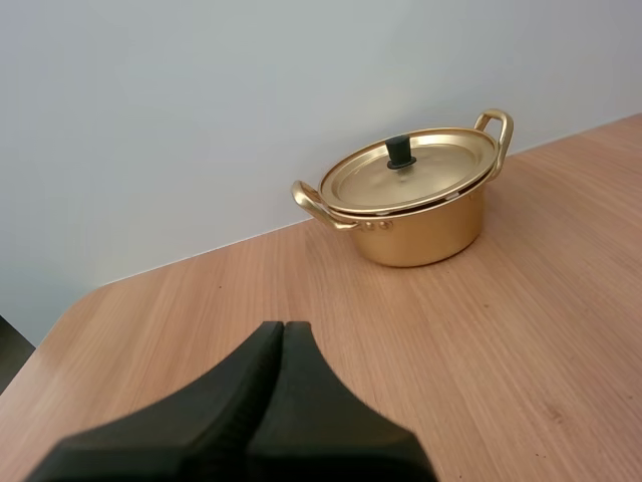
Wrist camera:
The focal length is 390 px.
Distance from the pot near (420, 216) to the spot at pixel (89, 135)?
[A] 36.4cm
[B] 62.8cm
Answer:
[A]
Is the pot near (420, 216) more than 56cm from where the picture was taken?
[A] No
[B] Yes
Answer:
[A]
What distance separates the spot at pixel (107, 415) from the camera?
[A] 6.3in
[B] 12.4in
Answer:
[B]
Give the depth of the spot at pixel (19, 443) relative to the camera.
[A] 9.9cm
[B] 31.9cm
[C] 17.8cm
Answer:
[B]
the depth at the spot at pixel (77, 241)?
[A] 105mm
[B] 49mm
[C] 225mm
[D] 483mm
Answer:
[D]
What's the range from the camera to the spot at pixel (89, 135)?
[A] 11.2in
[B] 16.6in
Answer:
[B]
